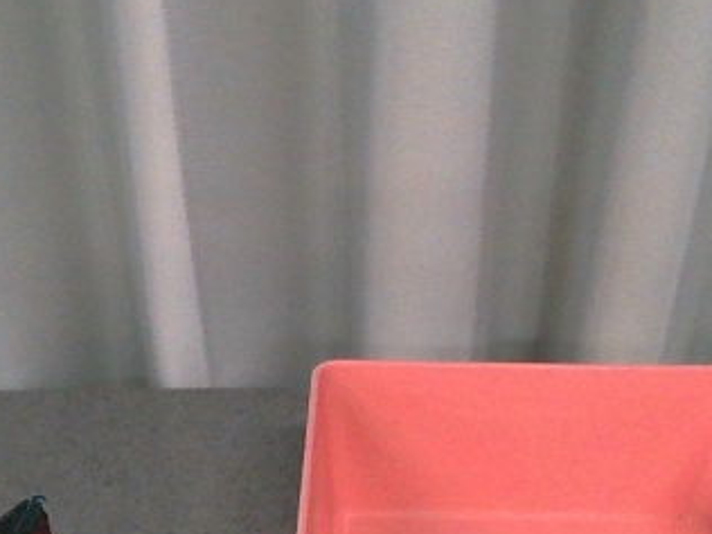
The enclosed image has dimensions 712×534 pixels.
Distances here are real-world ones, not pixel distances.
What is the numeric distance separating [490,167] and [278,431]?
0.749 ft

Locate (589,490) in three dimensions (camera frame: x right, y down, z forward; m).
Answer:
(0.139, 0.133, 0.529)

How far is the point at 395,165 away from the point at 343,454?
7.61 inches

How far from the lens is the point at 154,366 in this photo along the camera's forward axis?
2.196ft

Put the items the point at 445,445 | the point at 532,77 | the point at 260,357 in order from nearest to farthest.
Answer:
the point at 445,445, the point at 532,77, the point at 260,357

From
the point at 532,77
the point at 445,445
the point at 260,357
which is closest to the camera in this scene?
the point at 445,445

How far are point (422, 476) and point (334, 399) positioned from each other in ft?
0.246

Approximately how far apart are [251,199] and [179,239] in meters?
0.056

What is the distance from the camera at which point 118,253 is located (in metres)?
0.646

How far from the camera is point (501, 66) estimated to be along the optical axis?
22.45 inches

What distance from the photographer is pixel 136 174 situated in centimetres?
59.5

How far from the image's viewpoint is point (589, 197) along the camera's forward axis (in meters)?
0.621

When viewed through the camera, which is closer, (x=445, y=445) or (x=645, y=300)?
(x=445, y=445)

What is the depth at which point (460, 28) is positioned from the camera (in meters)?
0.551

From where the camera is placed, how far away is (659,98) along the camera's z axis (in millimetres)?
567

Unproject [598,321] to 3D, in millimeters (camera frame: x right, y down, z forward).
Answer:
(174, 40, 650)

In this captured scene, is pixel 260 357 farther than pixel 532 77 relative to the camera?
Yes

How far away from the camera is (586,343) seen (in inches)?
26.05

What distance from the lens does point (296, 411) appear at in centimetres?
63.9

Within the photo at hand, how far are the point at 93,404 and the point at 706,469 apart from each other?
16.30 inches

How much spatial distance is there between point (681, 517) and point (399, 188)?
270 millimetres

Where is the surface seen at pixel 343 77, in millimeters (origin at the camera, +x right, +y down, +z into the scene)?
(-8, -120, 583)

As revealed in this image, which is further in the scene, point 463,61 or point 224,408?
point 224,408
